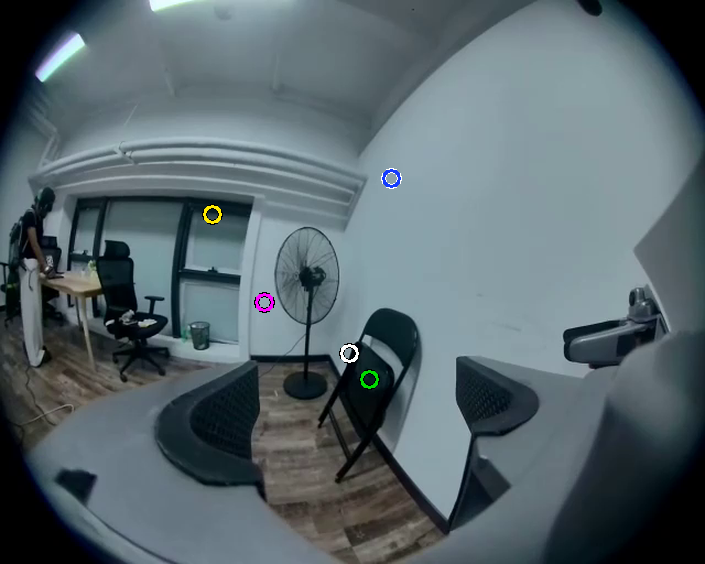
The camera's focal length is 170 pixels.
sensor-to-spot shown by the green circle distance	2.6 feet
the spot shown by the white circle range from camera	4.6 feet
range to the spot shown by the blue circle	3.5 feet
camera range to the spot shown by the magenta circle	5.3 feet
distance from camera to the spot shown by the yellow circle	5.0 feet
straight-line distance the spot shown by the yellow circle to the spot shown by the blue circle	6.6 feet
